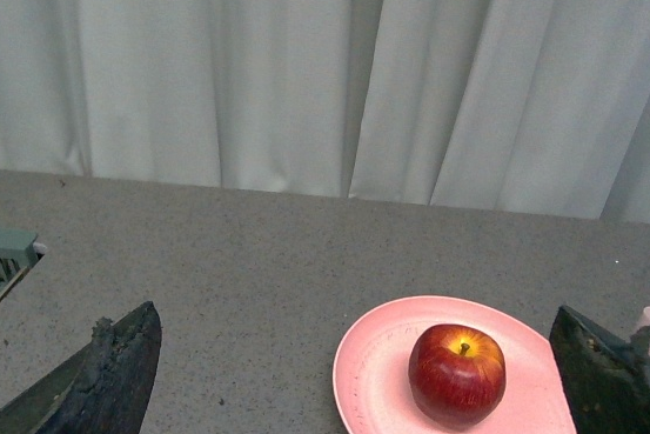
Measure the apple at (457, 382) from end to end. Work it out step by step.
True span ≈ 8.1 cm
Edges: (457, 325), (457, 428)
Span in pixels = 428 − 325 = 103 px
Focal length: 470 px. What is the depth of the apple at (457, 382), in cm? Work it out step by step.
Distance from the camera = focal length × true span / span in pixels = 470 × 8.1 / 103 = 37.0 cm
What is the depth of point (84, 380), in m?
0.07
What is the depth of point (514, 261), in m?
0.61
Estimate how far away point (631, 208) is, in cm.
72.3
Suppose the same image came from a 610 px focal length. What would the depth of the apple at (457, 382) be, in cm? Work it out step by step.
Distance from the camera = focal length × true span / span in pixels = 610 × 8.1 / 103 = 48.0 cm
